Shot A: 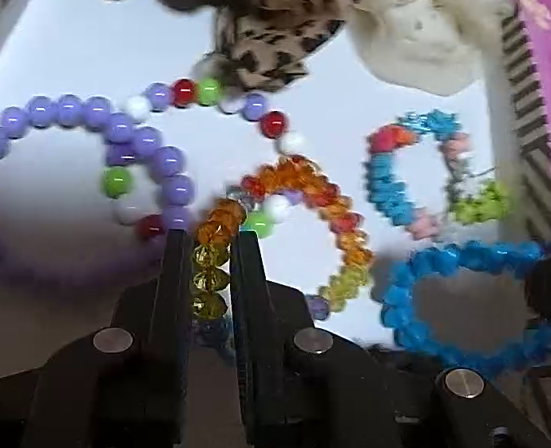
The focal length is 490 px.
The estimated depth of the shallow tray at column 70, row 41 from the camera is 15.1cm.
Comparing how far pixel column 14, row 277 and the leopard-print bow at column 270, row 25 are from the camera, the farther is the leopard-print bow at column 270, row 25.
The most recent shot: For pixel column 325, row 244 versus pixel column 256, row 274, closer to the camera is pixel column 256, row 274.
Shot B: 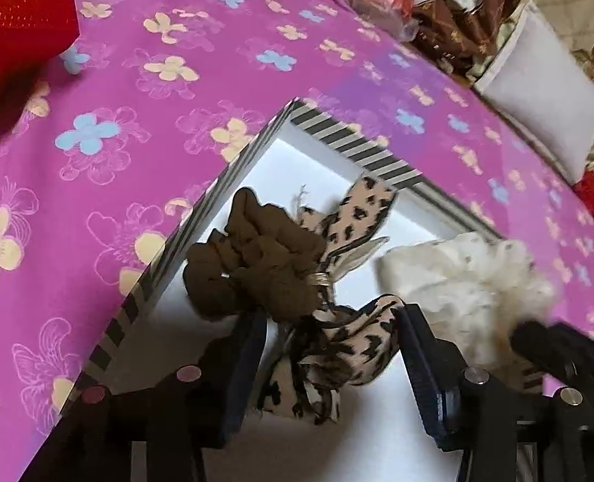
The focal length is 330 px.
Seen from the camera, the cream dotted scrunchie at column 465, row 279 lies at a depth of 18.1cm.
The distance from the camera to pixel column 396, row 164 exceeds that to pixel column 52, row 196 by 7.1cm.
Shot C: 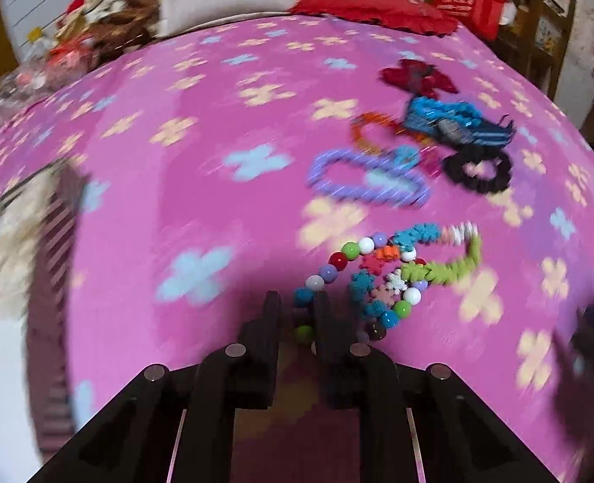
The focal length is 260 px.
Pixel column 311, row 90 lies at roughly 23.0cm from the camera.
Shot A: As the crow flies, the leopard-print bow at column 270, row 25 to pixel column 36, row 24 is 8.3cm.
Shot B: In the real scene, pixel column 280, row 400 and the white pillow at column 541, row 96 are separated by 87.0cm, point to point.
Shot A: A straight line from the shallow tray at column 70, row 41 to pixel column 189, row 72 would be 4.4cm long.
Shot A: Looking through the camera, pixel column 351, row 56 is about 20.7cm away.
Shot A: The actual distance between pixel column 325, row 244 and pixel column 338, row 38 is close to 9.6cm.
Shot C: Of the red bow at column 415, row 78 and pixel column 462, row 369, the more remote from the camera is the red bow at column 415, row 78.
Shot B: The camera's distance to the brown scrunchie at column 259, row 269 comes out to 12.7cm.
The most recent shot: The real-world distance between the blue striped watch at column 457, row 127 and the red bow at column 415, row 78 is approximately 8.7cm.
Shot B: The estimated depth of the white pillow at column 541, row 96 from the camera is 59.6cm.
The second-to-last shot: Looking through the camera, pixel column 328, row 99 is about 28.5cm away.
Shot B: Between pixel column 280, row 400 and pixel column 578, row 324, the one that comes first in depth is pixel column 280, row 400.
